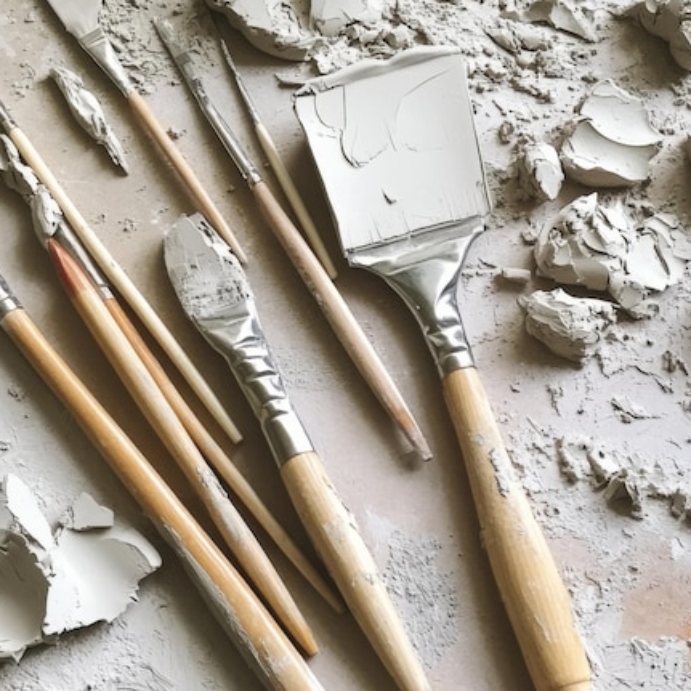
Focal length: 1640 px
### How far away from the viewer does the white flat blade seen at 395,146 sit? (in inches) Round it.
25 in

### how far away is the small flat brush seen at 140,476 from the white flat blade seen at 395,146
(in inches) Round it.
6 in

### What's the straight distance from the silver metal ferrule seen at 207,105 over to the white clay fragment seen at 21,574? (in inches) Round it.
8 in

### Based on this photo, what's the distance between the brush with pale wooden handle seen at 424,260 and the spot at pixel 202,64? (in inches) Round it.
5 in

